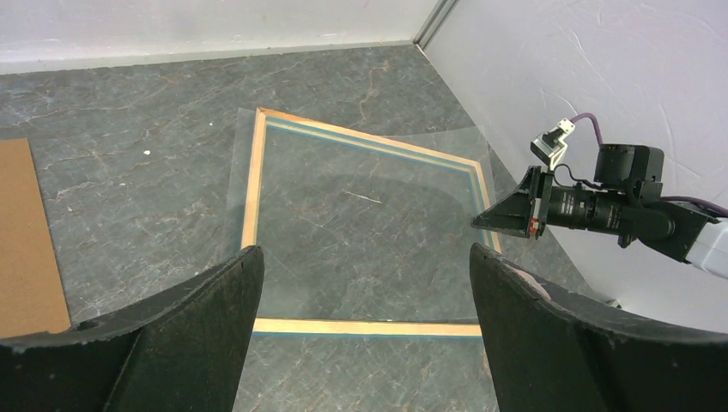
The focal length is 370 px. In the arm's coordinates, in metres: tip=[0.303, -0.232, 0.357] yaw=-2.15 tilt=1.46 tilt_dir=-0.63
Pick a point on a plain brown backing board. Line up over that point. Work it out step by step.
Plain brown backing board: pixel (33, 311)
Where the gripper would land: (244, 373)
Offset right in the picture ≈ -0.210 m
Offset up in the picture ≈ 0.045 m
Picture right, in the arm's axes = (cos(yaw), sin(yaw)) = (cos(-2.15), sin(-2.15)) = (-0.547, -0.837)
Picture up, in the arm's axes = (-sin(yaw), cos(yaw)) = (0.837, -0.547)
Move = offset right * picture right + offset up * picture up = -0.210 * (-0.547, -0.837) + 0.045 * (0.837, -0.547) = (0.153, 0.151) m
Goal = tip + move = (0.303, -0.232) + (0.153, 0.151) = (0.456, -0.081) m
Distance to move = sqrt(0.153^2 + 0.151^2) = 0.215 m
Already lined up (within 0.02 m)? 0.215 >= 0.02, so no
